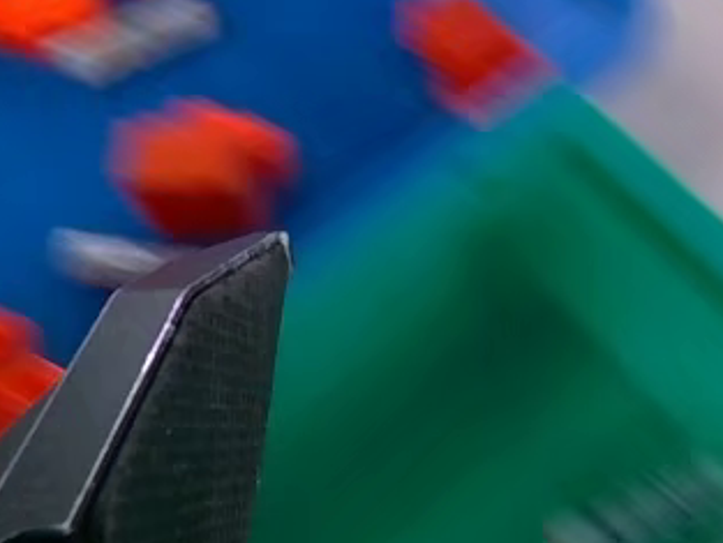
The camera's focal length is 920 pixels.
The range from the camera to point (x=181, y=486) is 7 cm.
The photo places point (x=580, y=366) at a depth of 23 cm.
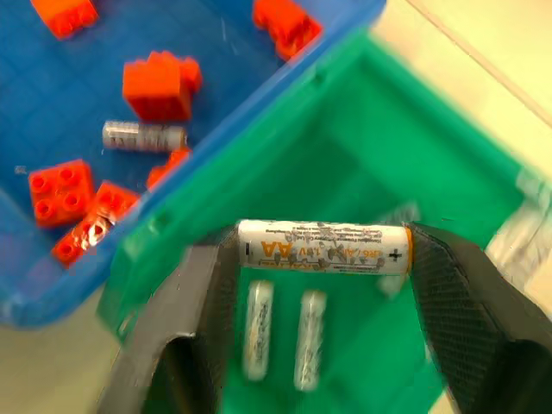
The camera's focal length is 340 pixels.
The range from the camera to point (x=33, y=237) is 18 cm.
The photo places point (x=173, y=106) at a depth of 19 cm.
